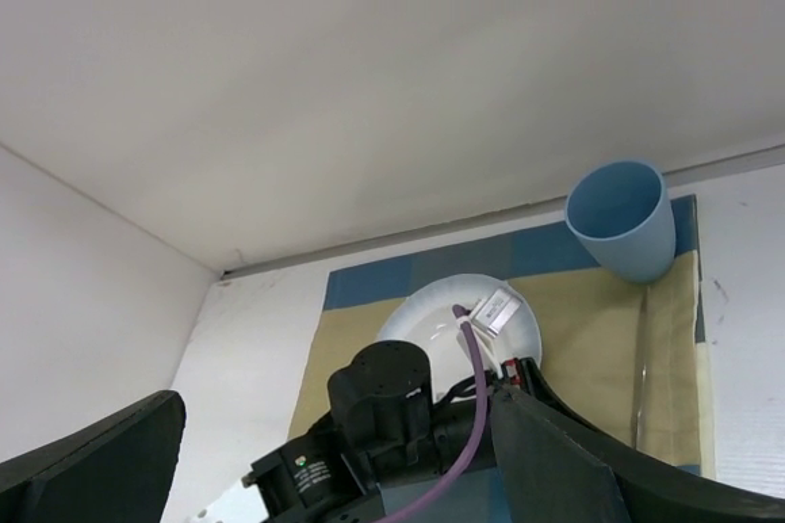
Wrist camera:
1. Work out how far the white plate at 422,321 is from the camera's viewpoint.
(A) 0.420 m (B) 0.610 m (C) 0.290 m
B
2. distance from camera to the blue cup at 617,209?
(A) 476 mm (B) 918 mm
A
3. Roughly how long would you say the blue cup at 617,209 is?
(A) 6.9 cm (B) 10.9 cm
B
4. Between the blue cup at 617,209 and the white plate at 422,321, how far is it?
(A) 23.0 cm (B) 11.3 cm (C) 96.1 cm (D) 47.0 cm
A
